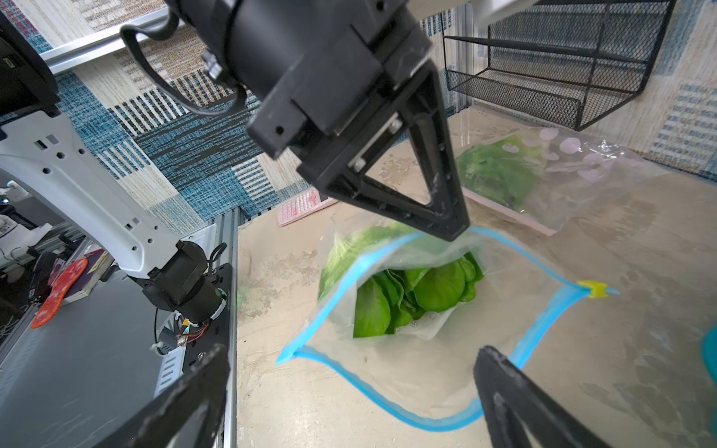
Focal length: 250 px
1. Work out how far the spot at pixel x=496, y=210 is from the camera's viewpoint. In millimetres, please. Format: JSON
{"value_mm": 340}
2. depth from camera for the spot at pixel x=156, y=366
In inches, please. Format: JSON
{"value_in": 16.4}
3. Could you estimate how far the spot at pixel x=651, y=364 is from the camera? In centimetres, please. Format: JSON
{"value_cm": 24.5}
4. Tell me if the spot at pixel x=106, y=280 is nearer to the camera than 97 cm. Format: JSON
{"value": true}
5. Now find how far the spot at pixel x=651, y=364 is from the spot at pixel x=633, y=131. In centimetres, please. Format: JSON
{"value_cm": 38.6}
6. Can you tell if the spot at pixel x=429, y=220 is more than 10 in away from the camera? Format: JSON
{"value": false}
